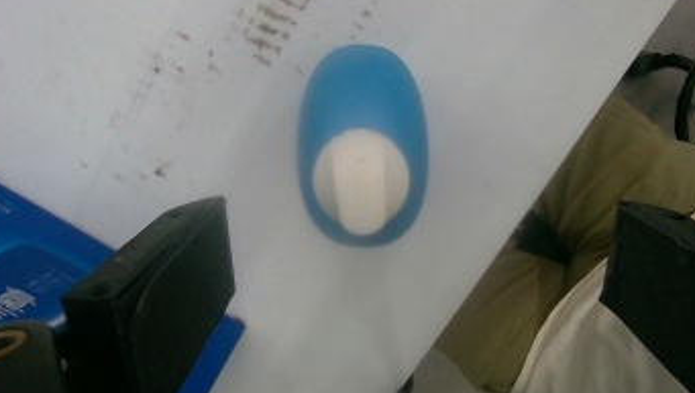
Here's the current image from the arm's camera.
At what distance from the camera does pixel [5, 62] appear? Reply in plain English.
That's 0.336 meters.
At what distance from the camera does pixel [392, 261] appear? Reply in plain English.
That's 0.354 meters.
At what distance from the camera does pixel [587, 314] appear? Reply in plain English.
That's 0.454 meters.
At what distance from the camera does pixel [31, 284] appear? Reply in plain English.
That's 0.286 meters.
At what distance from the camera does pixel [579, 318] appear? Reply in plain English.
That's 0.457 meters.
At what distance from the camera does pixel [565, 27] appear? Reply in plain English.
That's 0.309 meters.
